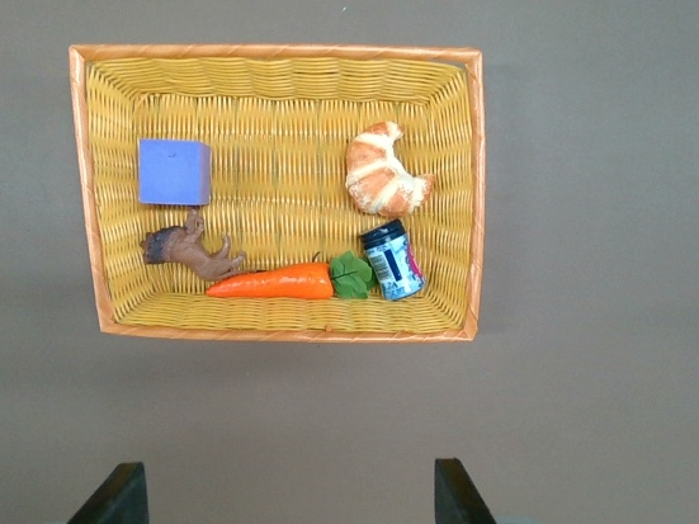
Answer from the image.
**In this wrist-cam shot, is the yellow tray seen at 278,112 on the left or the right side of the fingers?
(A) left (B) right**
(A)

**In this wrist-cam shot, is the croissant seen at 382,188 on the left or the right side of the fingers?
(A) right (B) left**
(A)

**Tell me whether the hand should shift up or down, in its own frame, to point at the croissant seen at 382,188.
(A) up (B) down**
(A)

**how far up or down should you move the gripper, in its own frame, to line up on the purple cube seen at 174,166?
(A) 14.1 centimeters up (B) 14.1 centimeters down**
(A)

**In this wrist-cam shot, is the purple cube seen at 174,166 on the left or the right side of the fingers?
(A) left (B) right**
(A)

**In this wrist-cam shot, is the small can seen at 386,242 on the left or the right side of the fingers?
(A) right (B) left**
(A)

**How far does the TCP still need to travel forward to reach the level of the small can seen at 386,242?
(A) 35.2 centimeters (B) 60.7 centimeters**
(A)

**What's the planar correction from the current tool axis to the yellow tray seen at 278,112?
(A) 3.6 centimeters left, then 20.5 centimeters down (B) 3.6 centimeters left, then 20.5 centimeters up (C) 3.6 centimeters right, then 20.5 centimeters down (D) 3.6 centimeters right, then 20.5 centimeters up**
(B)

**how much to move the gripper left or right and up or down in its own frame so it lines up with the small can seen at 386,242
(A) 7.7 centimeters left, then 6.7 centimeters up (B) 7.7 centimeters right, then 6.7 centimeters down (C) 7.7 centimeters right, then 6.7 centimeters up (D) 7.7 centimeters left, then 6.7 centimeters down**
(C)

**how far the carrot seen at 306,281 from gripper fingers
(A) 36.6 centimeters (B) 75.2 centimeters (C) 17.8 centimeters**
(A)

